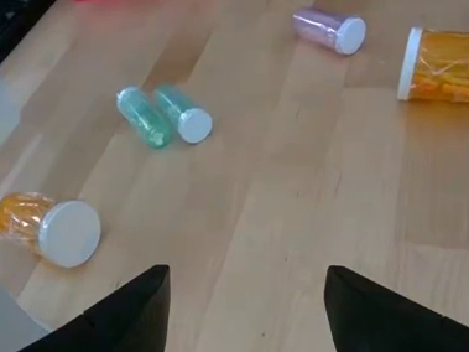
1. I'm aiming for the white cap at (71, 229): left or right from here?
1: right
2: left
2
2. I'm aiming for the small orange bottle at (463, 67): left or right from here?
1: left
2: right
2
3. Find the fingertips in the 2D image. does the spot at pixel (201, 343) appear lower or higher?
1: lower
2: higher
1
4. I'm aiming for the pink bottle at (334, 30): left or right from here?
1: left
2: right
2
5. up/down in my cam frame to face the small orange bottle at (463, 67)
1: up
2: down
1
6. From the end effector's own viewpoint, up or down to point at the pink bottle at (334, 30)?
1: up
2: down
1
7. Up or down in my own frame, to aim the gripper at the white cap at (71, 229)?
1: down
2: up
1
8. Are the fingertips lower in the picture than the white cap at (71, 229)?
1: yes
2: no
1
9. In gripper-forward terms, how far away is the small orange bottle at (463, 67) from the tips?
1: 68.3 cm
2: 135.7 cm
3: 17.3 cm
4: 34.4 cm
3
